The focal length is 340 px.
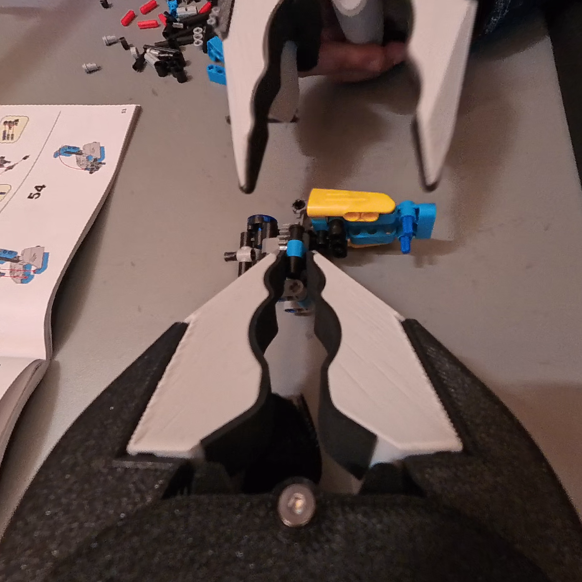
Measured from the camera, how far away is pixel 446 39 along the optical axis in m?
0.120

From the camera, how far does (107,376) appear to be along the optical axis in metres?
0.170

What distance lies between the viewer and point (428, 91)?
4.86 inches

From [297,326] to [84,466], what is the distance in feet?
0.389

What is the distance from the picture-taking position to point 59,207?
8.08 inches

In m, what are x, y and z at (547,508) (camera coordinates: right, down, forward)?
(0.042, 0.036, 0.054)

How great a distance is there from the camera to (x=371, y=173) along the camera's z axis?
0.678 feet

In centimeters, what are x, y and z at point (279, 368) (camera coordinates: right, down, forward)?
(-0.6, 3.8, 16.5)

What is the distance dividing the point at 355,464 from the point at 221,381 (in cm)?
3.4

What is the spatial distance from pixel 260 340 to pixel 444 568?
6.5 cm

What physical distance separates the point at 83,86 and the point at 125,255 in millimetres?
161

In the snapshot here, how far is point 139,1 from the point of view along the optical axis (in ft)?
0.980

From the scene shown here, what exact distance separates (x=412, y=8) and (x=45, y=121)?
0.251m

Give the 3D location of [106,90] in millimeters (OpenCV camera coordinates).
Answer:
(-139, -150, 255)

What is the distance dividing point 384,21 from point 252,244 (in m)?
0.153

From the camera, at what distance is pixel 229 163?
218 mm

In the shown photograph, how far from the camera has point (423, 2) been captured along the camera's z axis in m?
0.121

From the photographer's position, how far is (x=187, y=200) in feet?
0.686
